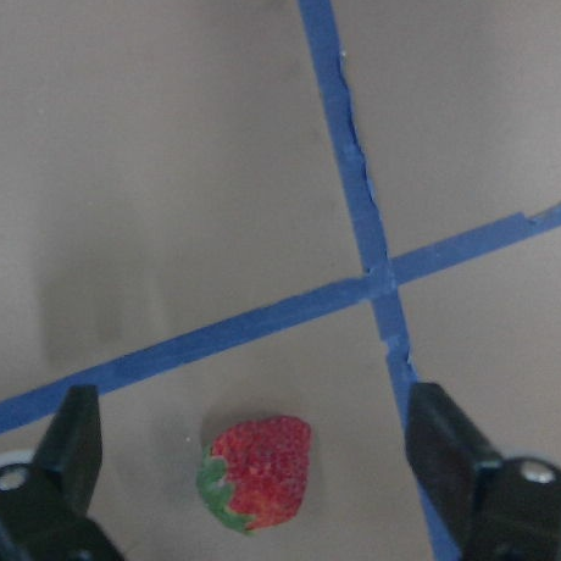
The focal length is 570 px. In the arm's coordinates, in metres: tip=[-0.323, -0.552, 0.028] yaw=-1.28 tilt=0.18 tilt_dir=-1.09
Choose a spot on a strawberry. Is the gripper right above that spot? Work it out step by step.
Strawberry: pixel (253, 476)
Going straight down, the gripper lands at: (235, 373)
Error right in the picture ≈ 0.001 m
Error up in the picture ≈ -0.021 m
Picture right, in the arm's axes = (cos(yaw), sin(yaw)) = (cos(-1.28), sin(-1.28)) = (0.287, -0.958)
Picture up, in the arm's axes = (-sin(yaw), cos(yaw)) = (0.958, 0.287)
Move = error right × picture right + error up × picture up = 0.001 × (0.287, -0.958) + (-0.021) × (0.958, 0.287) = (-0.020, -0.007) m
Goal = tip + move = (-0.323, -0.552) + (-0.020, -0.007) = (-0.343, -0.559) m
Distance to move = √((-0.020)² + (-0.007)²) = 0.021 m
Lined up (within 0.02 m)? 0.021 ≥ 0.02, so no
